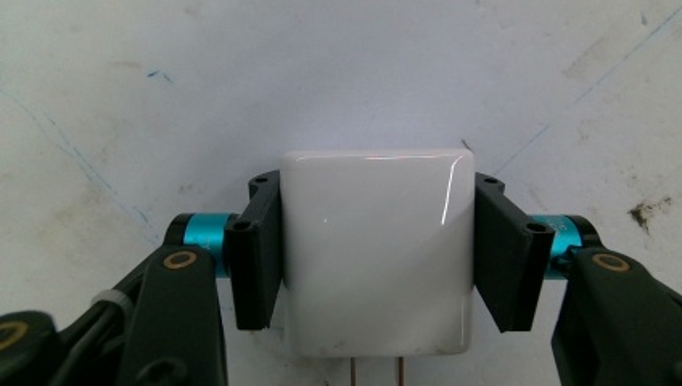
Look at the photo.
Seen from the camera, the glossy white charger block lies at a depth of 7.3 centimetres.
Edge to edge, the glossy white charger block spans 3.9 centimetres.
